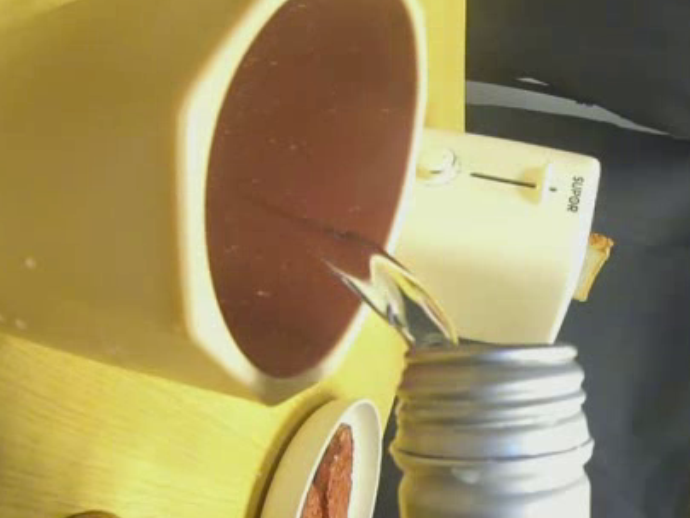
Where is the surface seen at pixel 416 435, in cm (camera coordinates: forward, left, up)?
(7.9, -1.0, -3.0)

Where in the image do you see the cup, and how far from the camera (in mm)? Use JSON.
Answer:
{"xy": [125, 174], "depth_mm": 66}

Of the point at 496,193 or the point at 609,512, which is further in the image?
the point at 609,512

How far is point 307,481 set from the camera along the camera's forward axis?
30.0 cm

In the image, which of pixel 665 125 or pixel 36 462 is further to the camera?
pixel 665 125

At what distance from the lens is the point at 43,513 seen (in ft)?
0.515

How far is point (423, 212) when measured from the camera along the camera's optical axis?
0.376 m

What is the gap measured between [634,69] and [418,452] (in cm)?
96.8

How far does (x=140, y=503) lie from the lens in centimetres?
20.9

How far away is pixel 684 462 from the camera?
0.576 m

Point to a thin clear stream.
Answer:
(397,292)

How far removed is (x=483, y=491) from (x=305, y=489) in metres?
0.256

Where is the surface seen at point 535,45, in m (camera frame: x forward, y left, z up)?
(0.865, -0.281, 0.441)

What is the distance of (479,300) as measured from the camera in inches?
15.36

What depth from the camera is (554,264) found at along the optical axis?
0.355m

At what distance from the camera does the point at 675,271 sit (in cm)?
75.4

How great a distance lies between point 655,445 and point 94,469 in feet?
2.206

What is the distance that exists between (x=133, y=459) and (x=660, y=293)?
0.763 meters

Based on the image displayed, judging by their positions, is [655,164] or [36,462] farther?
[655,164]
